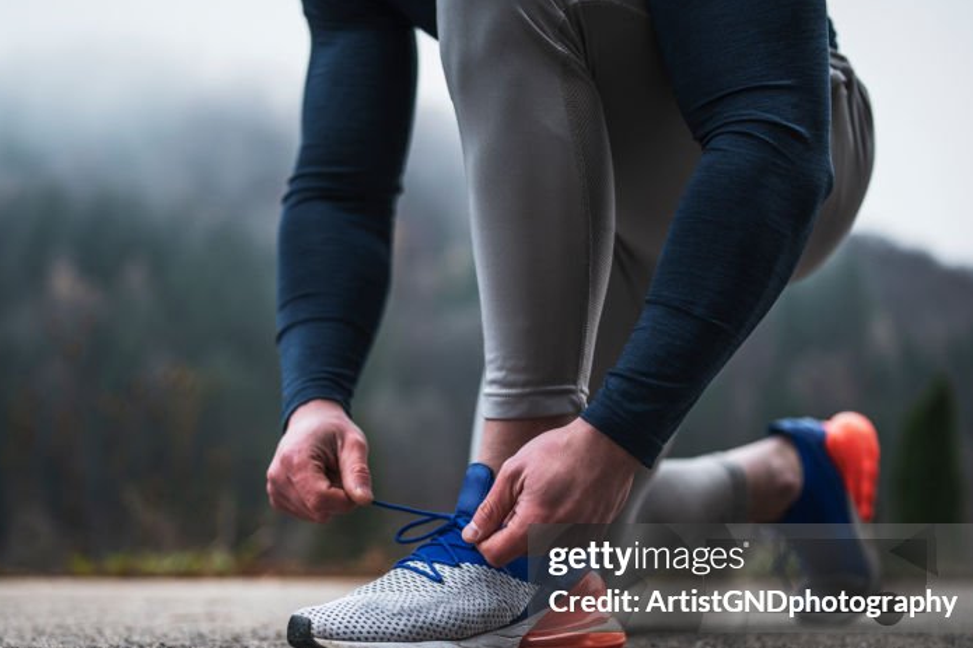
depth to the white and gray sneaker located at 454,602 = 1.334 meters
